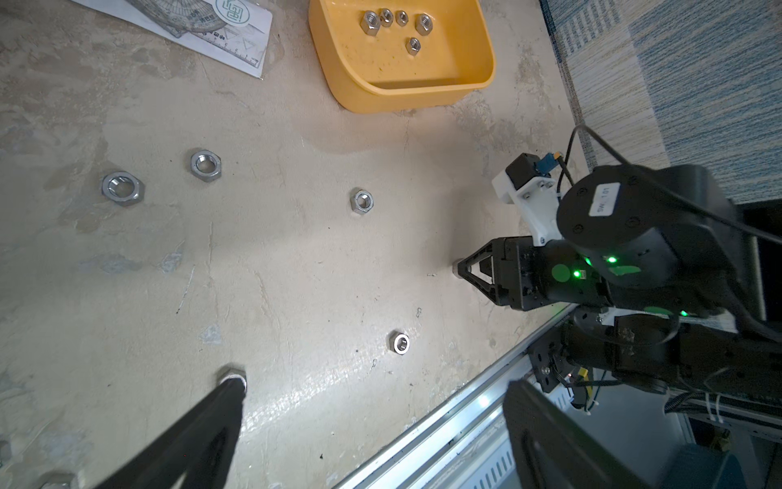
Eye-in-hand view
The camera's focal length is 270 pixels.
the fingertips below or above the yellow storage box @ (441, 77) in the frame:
Below.
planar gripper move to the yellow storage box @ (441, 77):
Right 3.6in, up 4.1in.
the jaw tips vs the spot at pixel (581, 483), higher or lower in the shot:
Higher.
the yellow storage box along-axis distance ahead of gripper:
15.8in.
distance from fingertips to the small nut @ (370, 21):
16.2in.
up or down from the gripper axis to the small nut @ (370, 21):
Up.
